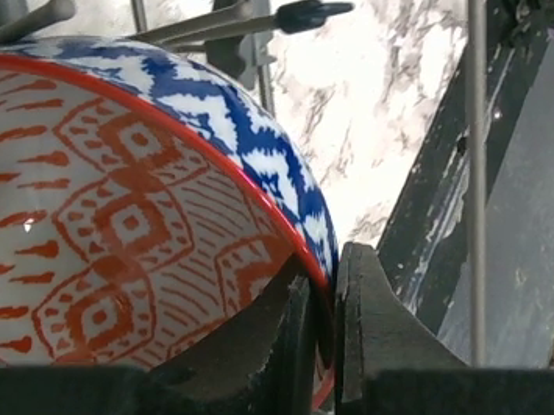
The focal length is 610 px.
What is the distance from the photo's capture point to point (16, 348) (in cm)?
18.0

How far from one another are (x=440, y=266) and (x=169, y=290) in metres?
0.350

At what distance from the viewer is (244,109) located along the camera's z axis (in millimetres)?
123

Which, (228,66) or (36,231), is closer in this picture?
(36,231)

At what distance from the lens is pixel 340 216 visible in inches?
15.17

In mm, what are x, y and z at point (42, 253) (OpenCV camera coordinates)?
(-63, 12, 177)

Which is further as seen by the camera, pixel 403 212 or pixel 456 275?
pixel 456 275

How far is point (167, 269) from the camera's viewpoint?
176 millimetres

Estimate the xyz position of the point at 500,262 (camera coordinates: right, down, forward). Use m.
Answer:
(0.217, 0.054, 0.576)

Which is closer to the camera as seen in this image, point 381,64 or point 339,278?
point 339,278

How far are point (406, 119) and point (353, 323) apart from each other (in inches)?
13.73

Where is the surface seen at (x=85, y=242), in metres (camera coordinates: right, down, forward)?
(-0.052, 0.010, 0.178)

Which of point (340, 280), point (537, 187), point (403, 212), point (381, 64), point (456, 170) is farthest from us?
point (537, 187)

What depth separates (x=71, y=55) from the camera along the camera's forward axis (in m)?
0.115

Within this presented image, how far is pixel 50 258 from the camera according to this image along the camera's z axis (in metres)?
0.178

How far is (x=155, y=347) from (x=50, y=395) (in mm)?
151

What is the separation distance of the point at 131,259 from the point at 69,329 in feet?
0.086

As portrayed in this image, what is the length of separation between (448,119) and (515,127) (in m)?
0.131

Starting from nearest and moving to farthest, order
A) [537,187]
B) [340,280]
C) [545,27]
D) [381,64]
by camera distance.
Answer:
[340,280], [381,64], [545,27], [537,187]

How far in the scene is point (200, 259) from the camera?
0.172 m

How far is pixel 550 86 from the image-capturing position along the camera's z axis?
2.005ft

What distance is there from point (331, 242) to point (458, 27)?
14.88 inches

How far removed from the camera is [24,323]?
0.588ft
